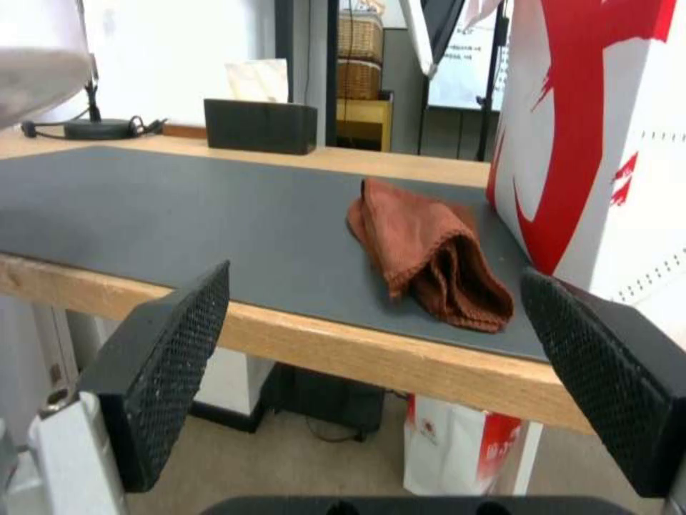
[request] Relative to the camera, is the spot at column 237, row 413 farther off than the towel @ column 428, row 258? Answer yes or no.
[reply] Yes
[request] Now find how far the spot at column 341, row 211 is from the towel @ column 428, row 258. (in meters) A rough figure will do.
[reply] 0.23 m
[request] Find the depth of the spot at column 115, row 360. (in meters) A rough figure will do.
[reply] 0.07 m
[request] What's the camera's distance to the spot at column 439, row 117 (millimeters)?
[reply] 2391 mm
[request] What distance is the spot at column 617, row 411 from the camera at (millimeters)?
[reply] 84 mm
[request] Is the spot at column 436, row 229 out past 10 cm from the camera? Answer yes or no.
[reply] Yes
